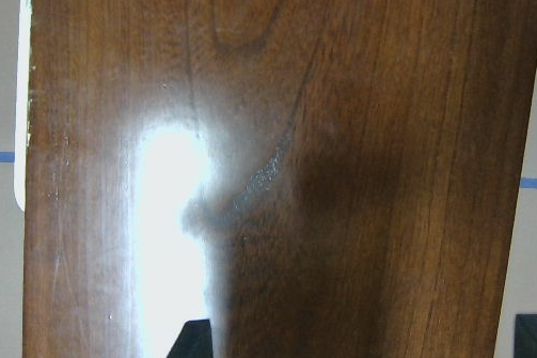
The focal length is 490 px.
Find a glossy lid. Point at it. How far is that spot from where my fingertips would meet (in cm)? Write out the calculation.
Where the fingertips would meet: at (359, 327), depth ~ 16.0 cm
Glossy lid: at (298, 138), depth ~ 25.5 cm
Forward = object depth - fingertip depth = 25.5 - 16.0 = 9.5 cm
Right of the fingertips ~ -2.4 cm
Down from the fingertips ~ -6.3 cm
Total distance = sqrt(forward**2 + right**2 + down**2) = sqrt(9.5**2 + (-2.4)**2 + (-6.3)**2) = 11.6 cm
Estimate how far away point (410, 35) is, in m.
0.25
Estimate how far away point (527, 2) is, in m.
0.25
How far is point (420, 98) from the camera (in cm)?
25.4
